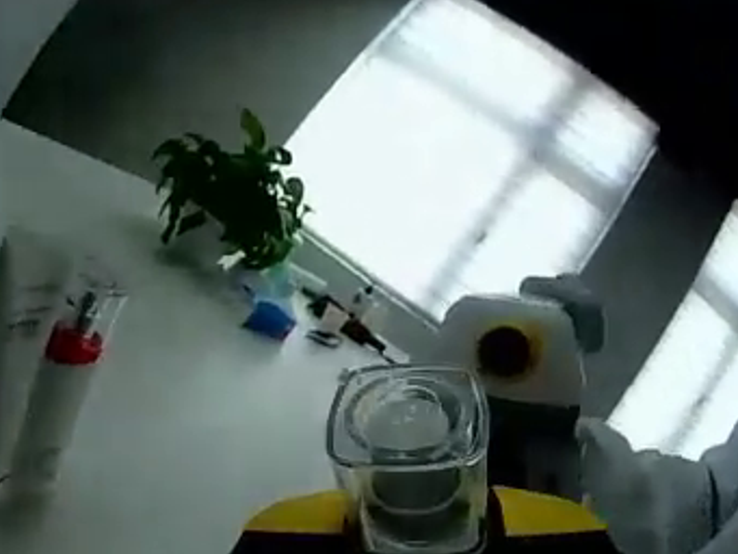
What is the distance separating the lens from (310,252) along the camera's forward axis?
8.313 ft

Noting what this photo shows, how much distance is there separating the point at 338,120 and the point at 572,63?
1.511 meters

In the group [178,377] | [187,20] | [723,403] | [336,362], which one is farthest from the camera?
[187,20]

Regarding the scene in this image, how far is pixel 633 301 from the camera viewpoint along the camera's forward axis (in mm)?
2325

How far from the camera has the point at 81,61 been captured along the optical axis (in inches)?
104.97

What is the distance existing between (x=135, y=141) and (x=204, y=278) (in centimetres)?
217.6

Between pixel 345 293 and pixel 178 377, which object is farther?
pixel 345 293

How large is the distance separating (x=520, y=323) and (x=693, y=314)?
2835mm

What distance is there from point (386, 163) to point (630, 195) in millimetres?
1461

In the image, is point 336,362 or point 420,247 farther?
point 420,247

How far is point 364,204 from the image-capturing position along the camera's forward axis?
2.572 metres

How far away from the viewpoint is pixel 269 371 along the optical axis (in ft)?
2.485

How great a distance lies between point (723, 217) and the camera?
89.34 inches

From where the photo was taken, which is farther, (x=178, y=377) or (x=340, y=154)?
(x=340, y=154)

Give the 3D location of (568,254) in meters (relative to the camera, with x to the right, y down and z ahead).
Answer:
(1.130, -0.133, 2.442)

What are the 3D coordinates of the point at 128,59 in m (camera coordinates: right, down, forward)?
(-1.724, -1.496, 2.635)

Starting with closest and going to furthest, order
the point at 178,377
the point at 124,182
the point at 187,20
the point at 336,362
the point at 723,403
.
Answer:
the point at 178,377 → the point at 336,362 → the point at 124,182 → the point at 723,403 → the point at 187,20

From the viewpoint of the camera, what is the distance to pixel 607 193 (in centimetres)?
242.3

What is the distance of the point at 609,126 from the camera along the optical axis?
2430 mm

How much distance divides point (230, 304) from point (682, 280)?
255.2 cm

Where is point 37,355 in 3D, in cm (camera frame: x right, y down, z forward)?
(-17.1, 3.9, 18.7)

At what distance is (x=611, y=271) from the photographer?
235.2cm

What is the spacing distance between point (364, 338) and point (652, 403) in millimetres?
1949
